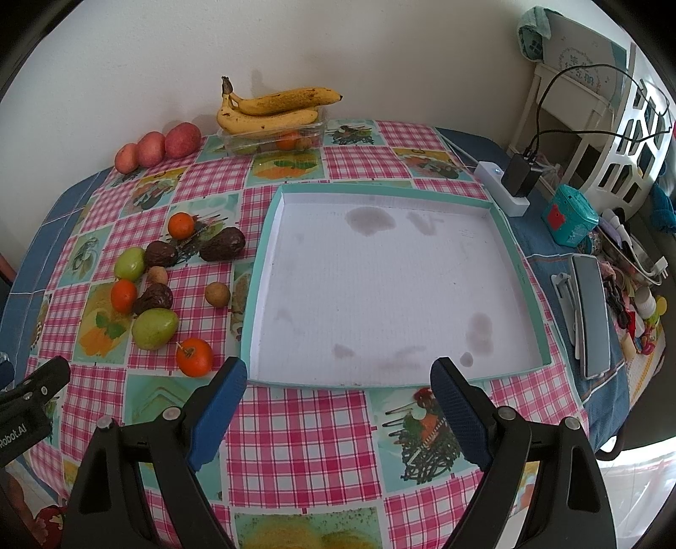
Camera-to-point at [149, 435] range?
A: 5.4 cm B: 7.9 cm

A

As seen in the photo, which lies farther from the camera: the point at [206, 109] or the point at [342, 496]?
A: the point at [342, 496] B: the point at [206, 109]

B

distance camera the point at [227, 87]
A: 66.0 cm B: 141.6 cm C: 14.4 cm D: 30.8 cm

D

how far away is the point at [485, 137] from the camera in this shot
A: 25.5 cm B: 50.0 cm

B

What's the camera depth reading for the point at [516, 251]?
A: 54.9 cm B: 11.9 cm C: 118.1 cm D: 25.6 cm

D

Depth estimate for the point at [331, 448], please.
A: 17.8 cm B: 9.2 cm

A

